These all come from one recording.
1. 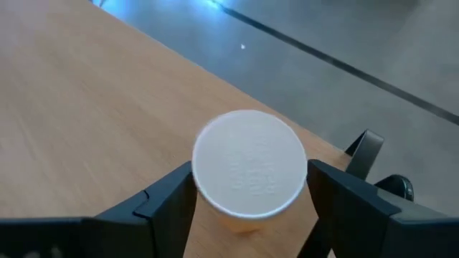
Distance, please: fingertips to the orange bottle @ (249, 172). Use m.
The fingertips are 0.026 metres from the orange bottle @ (249, 172).
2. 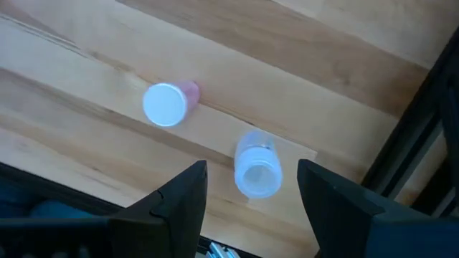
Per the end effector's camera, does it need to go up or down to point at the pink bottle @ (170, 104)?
Up.
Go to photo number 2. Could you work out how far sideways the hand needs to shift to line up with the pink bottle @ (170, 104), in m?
0.049 metres to the left, more or less.
